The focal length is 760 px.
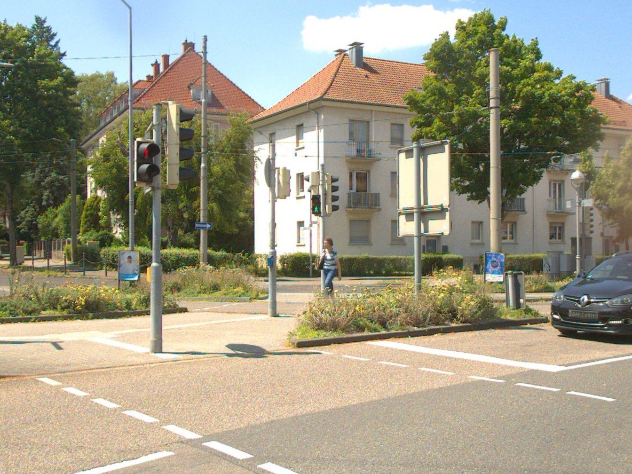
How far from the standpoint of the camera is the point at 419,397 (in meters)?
7.54

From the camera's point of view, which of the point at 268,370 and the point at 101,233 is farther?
the point at 101,233

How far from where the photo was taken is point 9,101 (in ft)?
140

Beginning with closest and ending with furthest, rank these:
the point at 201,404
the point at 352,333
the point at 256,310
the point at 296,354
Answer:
the point at 201,404 → the point at 296,354 → the point at 352,333 → the point at 256,310

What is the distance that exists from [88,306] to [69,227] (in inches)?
1858

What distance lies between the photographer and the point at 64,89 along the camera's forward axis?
44.2 meters

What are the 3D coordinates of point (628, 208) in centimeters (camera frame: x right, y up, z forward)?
(1632, 143, 3949)

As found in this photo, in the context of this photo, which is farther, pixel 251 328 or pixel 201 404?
pixel 251 328

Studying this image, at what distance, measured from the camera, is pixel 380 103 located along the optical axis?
46.6 metres

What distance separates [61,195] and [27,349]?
207 feet

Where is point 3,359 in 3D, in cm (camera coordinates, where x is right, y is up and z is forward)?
(-398, -148, 969)

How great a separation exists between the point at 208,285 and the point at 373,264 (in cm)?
2092

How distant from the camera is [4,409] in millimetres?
6830

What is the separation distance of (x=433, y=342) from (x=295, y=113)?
3722 cm

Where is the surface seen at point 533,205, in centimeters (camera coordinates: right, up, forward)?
(1528, 209, 5322)

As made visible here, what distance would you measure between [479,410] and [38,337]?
766 cm

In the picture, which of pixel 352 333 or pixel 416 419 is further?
pixel 352 333

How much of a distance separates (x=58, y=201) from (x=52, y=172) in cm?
270

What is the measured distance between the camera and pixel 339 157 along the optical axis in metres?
45.7

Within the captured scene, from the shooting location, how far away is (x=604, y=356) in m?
10.6

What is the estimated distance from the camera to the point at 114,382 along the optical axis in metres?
8.29

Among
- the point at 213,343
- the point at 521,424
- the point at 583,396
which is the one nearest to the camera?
the point at 521,424

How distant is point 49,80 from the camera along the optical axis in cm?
4191
